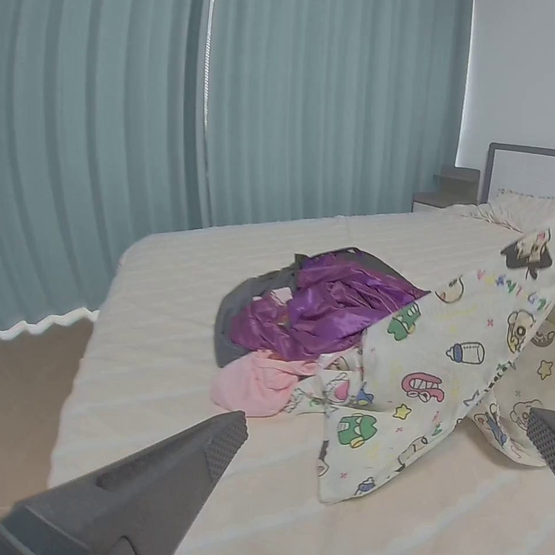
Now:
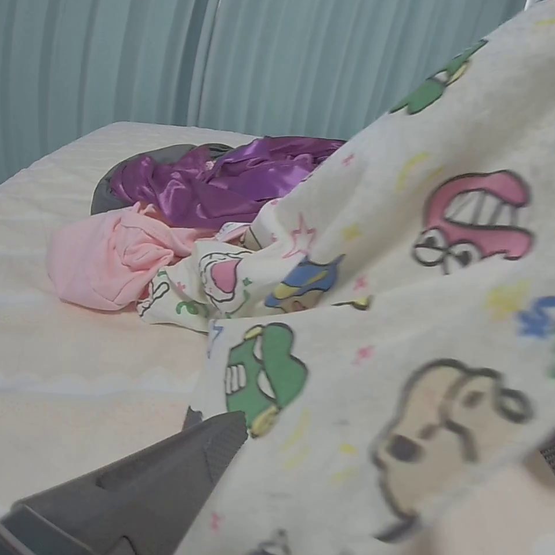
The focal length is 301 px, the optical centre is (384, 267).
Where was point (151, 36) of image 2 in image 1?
[153, 148]
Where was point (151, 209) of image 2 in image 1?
[270, 353]
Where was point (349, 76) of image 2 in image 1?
[331, 145]
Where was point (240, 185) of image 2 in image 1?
[320, 330]
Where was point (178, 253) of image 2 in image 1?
[300, 375]
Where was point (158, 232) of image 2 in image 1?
[283, 367]
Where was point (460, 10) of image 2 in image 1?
[415, 59]
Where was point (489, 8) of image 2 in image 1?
[440, 49]
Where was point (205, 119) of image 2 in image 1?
[216, 211]
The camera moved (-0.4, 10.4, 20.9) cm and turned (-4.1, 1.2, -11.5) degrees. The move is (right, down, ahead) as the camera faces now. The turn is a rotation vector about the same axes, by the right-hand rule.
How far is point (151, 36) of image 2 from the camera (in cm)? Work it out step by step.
Match in image 1: (153, 148)
Lens distortion: too large to triangulate
Depth by eye ≈ 79.1 cm
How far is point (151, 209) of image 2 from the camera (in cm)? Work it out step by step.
Match in image 1: (270, 353)
Lens distortion: too large to triangulate
Depth by eye ≈ 19.4 cm
